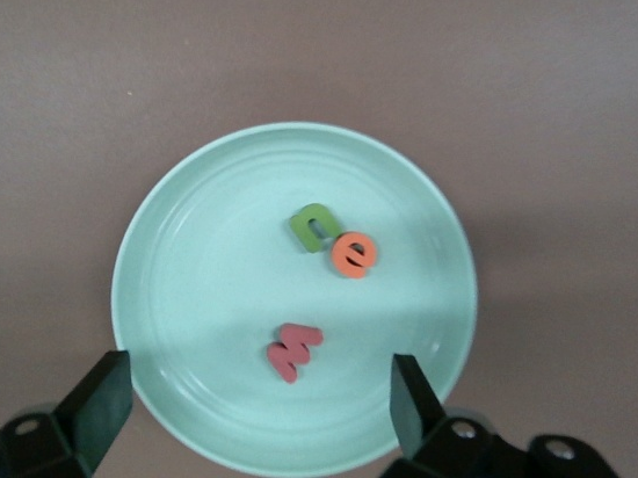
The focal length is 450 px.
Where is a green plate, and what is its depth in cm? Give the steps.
Position in the image: (187, 269)
Opposite edges: (162, 423), (424, 174)
Span in the image = sqrt((424 - 162)**2 + (423 - 174)**2) = 361 px
Physical span ~ 19.8 cm
Distance = focal length * physical span / span in the image = 450 * 19.8 / 361 = 24.7 cm
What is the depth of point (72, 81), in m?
0.255
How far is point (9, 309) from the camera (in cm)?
26.6
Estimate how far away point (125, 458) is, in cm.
27.6
